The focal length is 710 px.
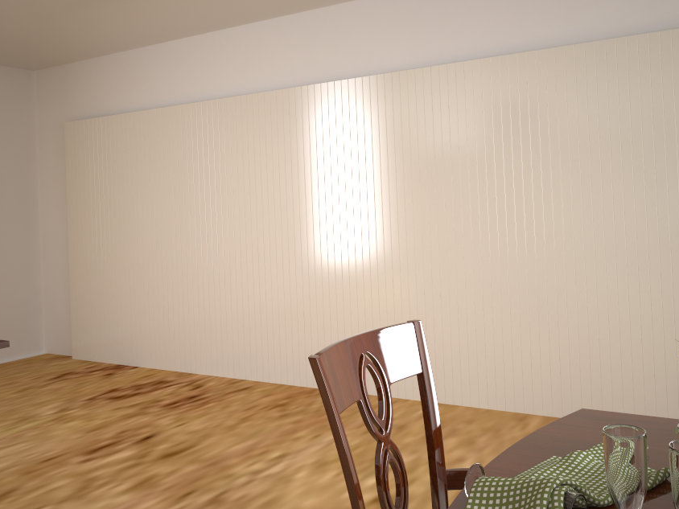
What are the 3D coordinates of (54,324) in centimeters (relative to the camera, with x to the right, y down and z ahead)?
(-244, 59, 614)

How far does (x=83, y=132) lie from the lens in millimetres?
5678

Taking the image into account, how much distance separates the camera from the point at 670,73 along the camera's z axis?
11.1ft

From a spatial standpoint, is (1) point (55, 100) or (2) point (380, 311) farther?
(1) point (55, 100)

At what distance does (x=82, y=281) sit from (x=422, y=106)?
3.27 meters

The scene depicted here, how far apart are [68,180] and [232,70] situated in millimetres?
1856

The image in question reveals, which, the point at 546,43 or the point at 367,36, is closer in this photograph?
the point at 546,43

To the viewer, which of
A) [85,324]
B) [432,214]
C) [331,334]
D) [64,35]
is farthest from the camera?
[85,324]

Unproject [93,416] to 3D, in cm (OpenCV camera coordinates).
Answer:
(-143, 93, 422)

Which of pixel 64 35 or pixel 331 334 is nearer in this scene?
pixel 331 334

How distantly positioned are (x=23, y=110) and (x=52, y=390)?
8.32 feet

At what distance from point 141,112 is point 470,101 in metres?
2.64

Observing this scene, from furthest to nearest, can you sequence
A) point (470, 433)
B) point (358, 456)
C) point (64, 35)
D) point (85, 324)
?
point (85, 324)
point (64, 35)
point (470, 433)
point (358, 456)

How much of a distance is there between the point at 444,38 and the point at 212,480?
267cm

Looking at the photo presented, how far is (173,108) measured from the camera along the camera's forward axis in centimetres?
514

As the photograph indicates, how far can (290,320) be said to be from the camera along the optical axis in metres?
4.72

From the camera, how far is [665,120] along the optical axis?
3.43m

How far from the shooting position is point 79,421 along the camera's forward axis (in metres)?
4.12

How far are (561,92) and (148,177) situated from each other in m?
3.09

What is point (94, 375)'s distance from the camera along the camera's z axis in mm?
5266

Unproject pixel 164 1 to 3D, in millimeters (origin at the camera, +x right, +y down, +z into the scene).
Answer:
(-1065, -1538, 4205)

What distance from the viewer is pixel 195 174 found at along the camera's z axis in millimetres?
5067

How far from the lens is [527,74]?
376cm
